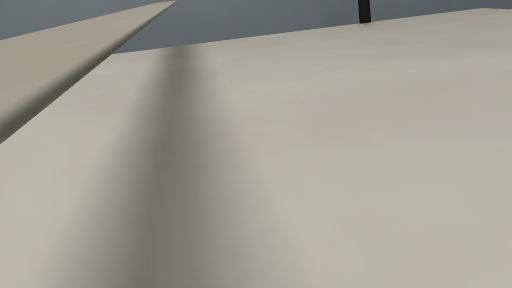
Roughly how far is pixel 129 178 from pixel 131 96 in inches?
7.83

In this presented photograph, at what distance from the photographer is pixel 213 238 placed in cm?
14.7

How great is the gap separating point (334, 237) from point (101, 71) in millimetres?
501

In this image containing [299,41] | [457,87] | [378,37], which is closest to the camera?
[457,87]

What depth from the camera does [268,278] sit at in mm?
124

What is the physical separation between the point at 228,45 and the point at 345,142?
1.616 ft

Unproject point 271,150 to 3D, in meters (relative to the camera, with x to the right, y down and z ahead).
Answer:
(0.009, 0.004, 0.221)

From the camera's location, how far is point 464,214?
145 millimetres

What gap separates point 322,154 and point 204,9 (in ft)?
2.72

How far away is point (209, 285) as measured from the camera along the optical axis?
124mm

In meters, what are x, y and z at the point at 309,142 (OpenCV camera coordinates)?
(0.033, -0.001, 0.226)

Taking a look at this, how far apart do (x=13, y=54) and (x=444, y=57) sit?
1.411ft

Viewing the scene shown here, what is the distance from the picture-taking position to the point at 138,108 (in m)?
0.34

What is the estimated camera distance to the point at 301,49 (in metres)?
0.55

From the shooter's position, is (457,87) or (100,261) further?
(457,87)

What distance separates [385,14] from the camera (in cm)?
103.1

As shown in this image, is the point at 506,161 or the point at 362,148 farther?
the point at 362,148

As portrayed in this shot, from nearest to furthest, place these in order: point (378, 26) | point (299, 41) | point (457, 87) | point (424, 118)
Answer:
1. point (424, 118)
2. point (457, 87)
3. point (299, 41)
4. point (378, 26)

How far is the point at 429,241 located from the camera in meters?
0.13

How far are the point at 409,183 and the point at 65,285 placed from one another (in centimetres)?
14.8

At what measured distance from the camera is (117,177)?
0.681ft

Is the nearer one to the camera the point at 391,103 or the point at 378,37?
the point at 391,103

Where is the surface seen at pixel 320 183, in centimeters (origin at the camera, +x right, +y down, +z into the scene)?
(3.1, 1.9, 17.9)
